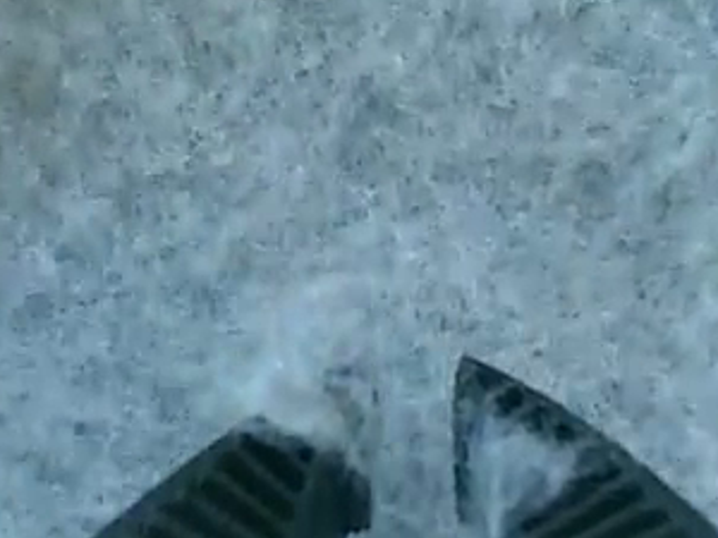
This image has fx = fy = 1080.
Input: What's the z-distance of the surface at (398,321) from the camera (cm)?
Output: 13.5 cm
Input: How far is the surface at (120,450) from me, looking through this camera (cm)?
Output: 14.0 cm
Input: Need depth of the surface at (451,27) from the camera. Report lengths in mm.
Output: 135 mm
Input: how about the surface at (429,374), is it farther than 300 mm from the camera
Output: No
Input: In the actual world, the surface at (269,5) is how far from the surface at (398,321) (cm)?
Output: 4.4 cm
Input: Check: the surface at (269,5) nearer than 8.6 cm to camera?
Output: No
